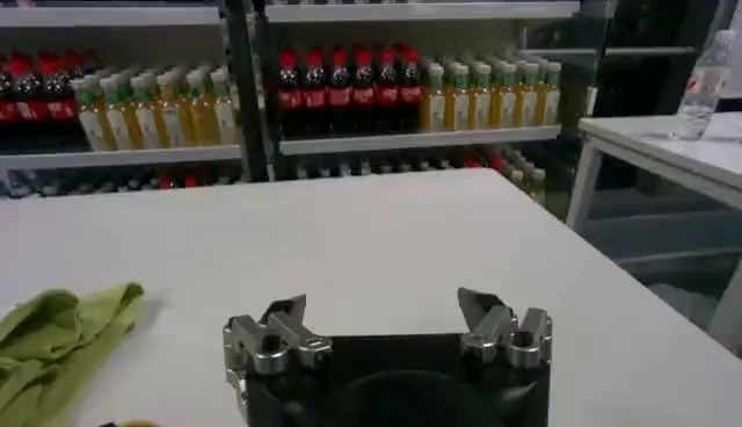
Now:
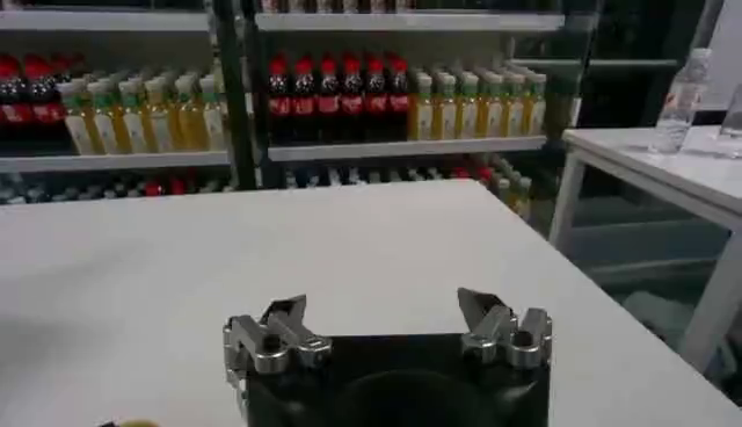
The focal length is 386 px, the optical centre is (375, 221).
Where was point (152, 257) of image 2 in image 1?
[167, 248]
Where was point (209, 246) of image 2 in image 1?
[223, 237]
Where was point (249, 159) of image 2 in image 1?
[261, 153]
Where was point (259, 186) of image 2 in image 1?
[271, 179]
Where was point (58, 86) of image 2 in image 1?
[72, 82]
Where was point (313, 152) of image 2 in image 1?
[324, 145]
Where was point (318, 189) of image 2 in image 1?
[328, 181]
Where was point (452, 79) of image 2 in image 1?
[464, 69]
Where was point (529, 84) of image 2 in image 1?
[543, 72]
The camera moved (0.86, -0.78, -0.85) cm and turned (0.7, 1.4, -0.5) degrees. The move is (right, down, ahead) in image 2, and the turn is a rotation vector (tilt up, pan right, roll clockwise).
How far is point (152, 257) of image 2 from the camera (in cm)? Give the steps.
In image 1: (167, 248)
Lens distortion: small
With the camera's turn undone = (167, 248) rotated by (-0.7, -1.4, 0.5) degrees = (154, 251)
Parallax in y = 251 - 257 = -6 px, too small to triangulate
Estimated depth ≈ 48.9 cm
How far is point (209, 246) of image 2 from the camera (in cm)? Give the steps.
In image 1: (223, 237)
Lens distortion: small
With the camera's turn undone = (223, 237) rotated by (-0.7, -1.4, 0.5) degrees = (212, 241)
Parallax in y = 241 - 246 = -5 px, too small to triangulate
Estimated depth ≈ 51.5 cm
